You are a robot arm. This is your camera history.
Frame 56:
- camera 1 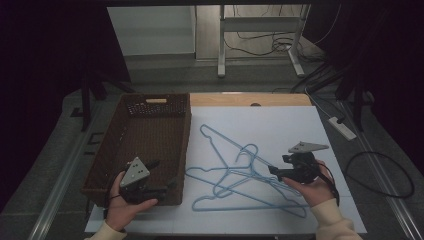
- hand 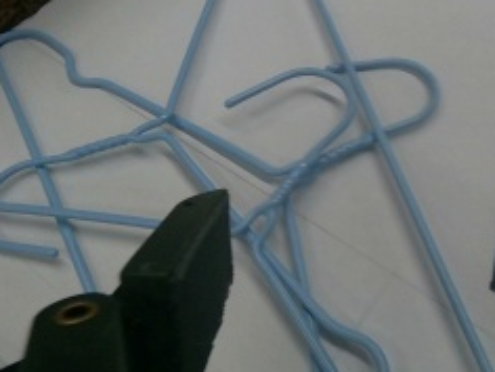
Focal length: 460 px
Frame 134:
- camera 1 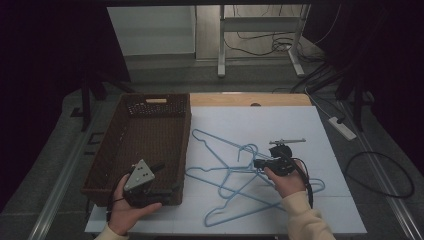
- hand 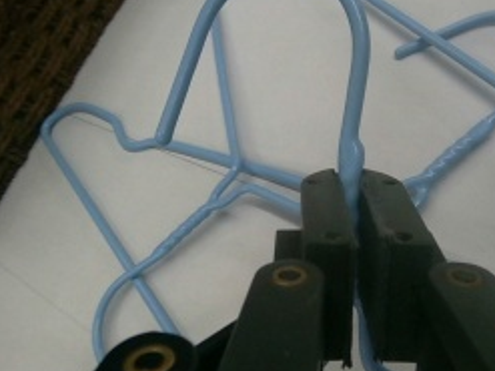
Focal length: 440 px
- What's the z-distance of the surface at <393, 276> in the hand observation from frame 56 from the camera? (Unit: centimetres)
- Approx. 18.5 cm
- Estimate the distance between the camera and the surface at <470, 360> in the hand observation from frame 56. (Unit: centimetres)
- Approx. 16.2 cm
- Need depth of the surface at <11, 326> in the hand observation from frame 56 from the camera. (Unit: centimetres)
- Approx. 21.6 cm
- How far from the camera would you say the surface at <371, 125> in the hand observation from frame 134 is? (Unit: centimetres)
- Approx. 18.2 cm
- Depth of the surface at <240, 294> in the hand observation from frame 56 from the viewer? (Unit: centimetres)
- Approx. 19.7 cm
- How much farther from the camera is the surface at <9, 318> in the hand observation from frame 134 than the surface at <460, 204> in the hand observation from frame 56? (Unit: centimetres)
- 4.8 cm
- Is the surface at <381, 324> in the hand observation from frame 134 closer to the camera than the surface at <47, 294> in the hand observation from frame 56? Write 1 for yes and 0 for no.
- 1
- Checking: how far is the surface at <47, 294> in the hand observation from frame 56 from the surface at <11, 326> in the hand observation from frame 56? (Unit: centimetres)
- Approx. 1.9 cm
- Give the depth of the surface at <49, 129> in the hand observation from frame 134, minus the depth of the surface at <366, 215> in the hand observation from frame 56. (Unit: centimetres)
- 7.9 cm
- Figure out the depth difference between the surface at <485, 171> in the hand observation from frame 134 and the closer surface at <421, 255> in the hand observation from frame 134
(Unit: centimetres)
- Approx. 8.0 cm
